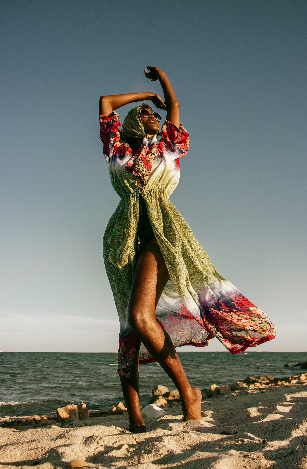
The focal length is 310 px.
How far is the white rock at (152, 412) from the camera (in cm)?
321.3
